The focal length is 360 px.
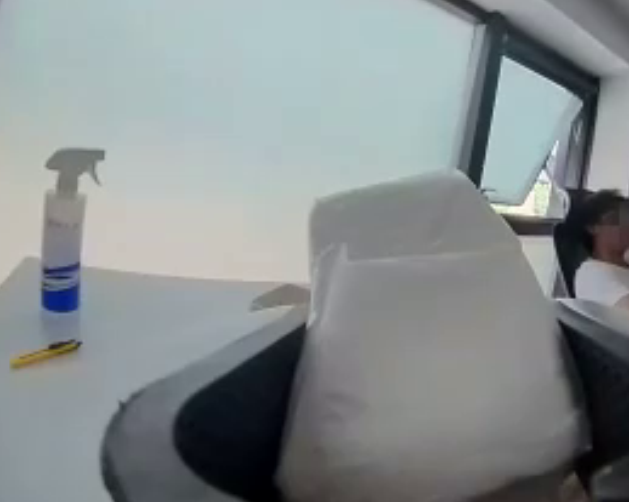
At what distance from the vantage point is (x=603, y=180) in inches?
57.09

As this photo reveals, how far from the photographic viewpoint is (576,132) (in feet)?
5.050

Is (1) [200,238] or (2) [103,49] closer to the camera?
(2) [103,49]

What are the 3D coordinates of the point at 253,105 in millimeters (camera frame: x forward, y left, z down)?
(1050, 195, -414)

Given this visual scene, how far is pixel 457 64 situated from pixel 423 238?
141.6 cm

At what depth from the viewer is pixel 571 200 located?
3.752ft

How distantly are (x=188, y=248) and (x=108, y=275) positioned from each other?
1.323ft

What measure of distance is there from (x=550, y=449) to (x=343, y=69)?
3.925 ft

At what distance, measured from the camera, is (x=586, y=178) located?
1.539 meters

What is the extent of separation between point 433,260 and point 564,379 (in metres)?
0.047

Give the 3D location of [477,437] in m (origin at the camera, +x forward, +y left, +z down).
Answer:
(0.081, -0.034, 0.046)

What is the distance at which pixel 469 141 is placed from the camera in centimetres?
124.9

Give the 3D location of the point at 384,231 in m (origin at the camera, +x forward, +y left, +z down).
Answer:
(0.110, -0.021, -0.005)

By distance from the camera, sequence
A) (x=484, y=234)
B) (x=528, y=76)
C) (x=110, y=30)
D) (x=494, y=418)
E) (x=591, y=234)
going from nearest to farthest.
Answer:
(x=494, y=418) → (x=484, y=234) → (x=110, y=30) → (x=591, y=234) → (x=528, y=76)

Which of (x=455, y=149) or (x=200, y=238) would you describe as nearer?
(x=200, y=238)

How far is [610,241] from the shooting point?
1.059 meters

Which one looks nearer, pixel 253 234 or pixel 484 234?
pixel 484 234

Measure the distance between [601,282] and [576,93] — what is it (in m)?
1.131

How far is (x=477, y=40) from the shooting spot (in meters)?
1.176

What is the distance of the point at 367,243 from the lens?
0.358 ft

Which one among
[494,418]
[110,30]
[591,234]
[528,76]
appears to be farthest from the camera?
[528,76]

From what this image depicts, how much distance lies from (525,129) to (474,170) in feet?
1.973

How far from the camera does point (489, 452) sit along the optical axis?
0.081 metres
